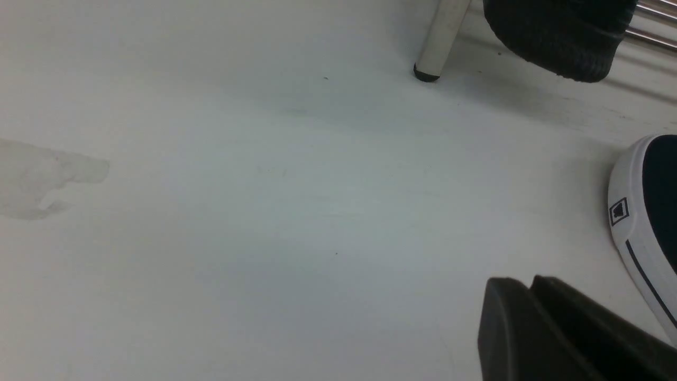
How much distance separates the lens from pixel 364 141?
338 mm

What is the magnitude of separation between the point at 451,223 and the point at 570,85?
0.851ft

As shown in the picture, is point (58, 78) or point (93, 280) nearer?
point (93, 280)

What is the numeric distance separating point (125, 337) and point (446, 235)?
0.185 meters

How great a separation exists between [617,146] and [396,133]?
20.7cm

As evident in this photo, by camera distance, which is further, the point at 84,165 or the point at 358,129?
the point at 358,129

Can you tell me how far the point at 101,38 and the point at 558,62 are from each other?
1.040 ft

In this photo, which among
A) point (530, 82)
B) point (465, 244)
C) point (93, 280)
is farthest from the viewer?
point (530, 82)

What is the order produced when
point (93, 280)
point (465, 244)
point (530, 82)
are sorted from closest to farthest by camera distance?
point (93, 280) → point (465, 244) → point (530, 82)

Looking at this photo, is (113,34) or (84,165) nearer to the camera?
(84,165)

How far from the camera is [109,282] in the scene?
22.5 centimetres

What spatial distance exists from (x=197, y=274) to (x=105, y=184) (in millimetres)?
76

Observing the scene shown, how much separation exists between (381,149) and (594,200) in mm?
164

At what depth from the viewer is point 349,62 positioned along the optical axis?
1.324 ft

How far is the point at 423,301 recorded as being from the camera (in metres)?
0.259

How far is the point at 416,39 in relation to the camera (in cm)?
45.9

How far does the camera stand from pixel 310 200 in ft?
0.947

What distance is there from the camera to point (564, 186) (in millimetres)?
358

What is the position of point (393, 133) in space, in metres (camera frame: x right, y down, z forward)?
(0.039, -0.046, 0.352)

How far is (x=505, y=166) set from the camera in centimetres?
35.7

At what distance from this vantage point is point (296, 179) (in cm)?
29.8

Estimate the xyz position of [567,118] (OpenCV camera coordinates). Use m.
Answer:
(0.200, -0.069, 0.425)

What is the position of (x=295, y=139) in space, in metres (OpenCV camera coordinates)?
(-0.030, -0.039, 0.323)
